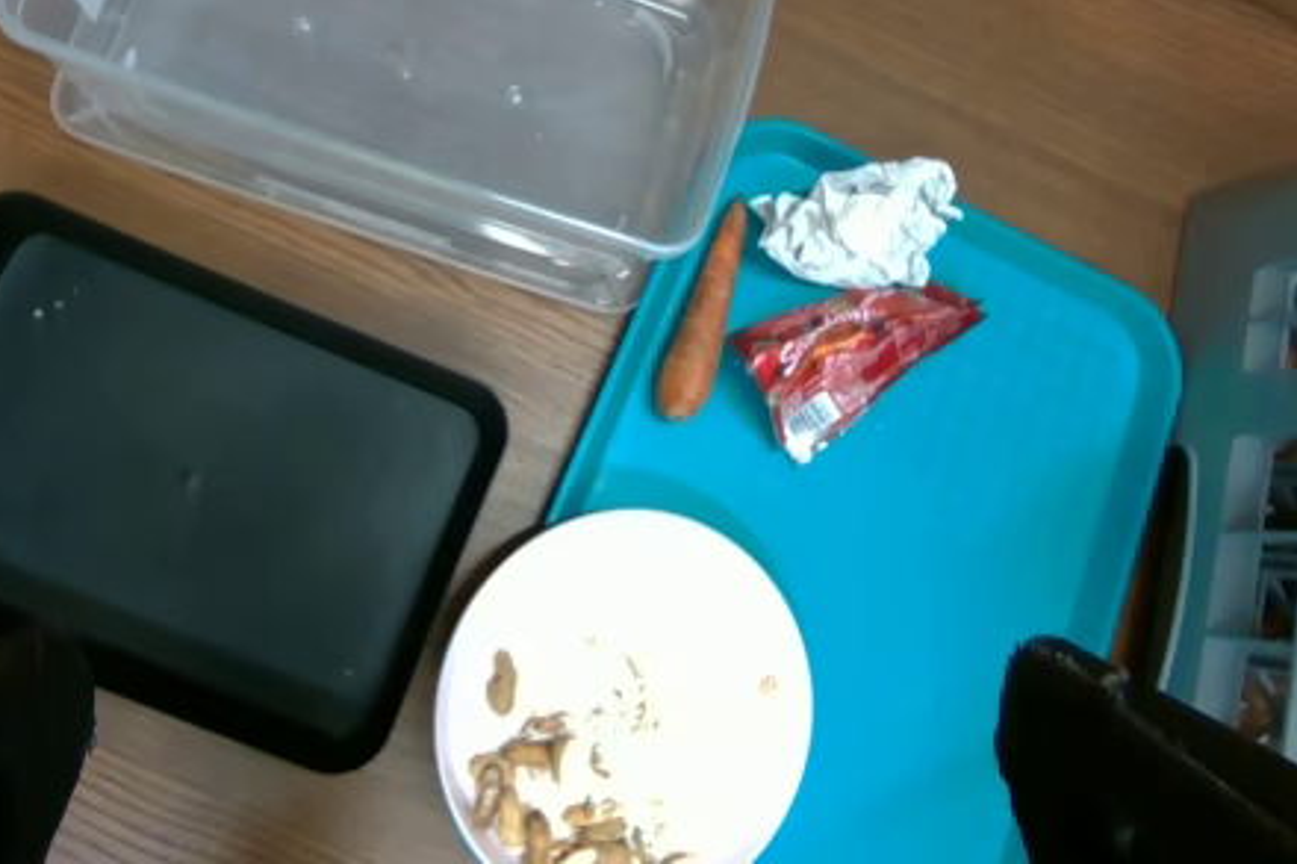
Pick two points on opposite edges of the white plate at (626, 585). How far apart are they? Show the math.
Actual span ~ 18.1 cm
Edge pixels: (440, 687), (809, 687)
Apparent span = 809 - 440 = 369 px
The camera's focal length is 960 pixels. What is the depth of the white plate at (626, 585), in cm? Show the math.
Distance from the camera = focal length * actual span / apparent span = 960 * 18.1 / 369 = 47.1 cm
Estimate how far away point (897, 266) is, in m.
0.508
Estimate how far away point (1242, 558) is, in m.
0.473
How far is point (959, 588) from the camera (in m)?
0.512
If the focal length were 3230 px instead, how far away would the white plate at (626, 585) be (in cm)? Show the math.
Distance from the camera = focal length * actual span / apparent span = 3230 * 18.1 / 369 = 158.4 cm
